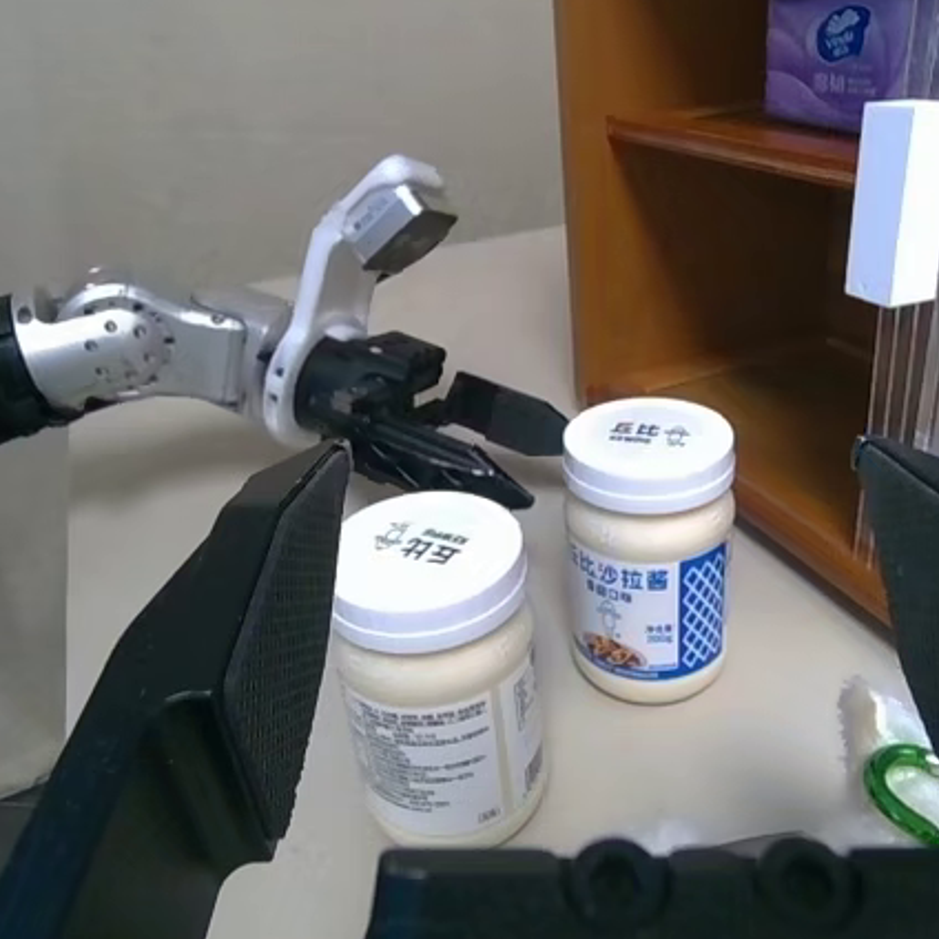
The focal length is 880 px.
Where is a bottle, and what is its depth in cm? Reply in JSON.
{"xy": [649, 461], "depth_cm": 26.1}
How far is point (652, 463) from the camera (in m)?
0.259
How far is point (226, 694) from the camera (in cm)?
6.7
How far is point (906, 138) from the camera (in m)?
0.225
